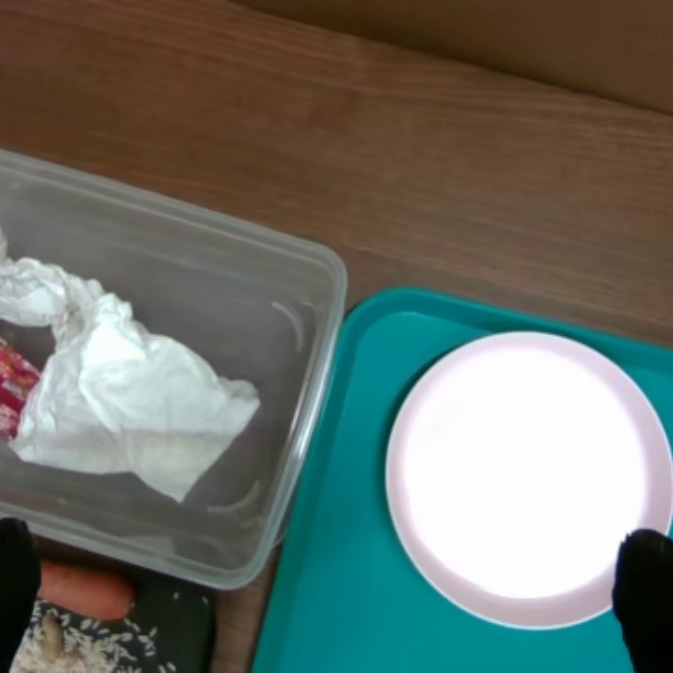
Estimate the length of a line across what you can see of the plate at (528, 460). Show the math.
Real size ~ 18.9 cm
Edge pixels: (438, 591), (614, 364)
Apparent size = sqrt((614 - 438)**2 + (591 - 364)**2) = 287 px
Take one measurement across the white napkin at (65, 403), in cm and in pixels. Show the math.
Real size ~ 10.7 cm
Edge pixels: (28, 460), (130, 307)
Apparent size = sqrt((130 - 28)**2 + (460 - 307)**2) = 184 px
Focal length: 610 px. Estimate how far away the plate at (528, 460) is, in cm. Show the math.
Distance from the camera = focal length * real size / apparent size = 610 * 18.9 / 287 = 40.2 cm
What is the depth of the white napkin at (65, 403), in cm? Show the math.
Distance from the camera = focal length * real size / apparent size = 610 * 10.7 / 184 = 35.5 cm
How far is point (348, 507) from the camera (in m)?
0.40
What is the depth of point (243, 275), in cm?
42.0
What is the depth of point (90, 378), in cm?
36.6
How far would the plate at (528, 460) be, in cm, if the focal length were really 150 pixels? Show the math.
Distance from the camera = focal length * real size / apparent size = 150 * 18.9 / 287 = 9.9 cm
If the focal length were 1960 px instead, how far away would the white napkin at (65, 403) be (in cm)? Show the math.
Distance from the camera = focal length * real size / apparent size = 1960 * 10.7 / 184 = 114.0 cm
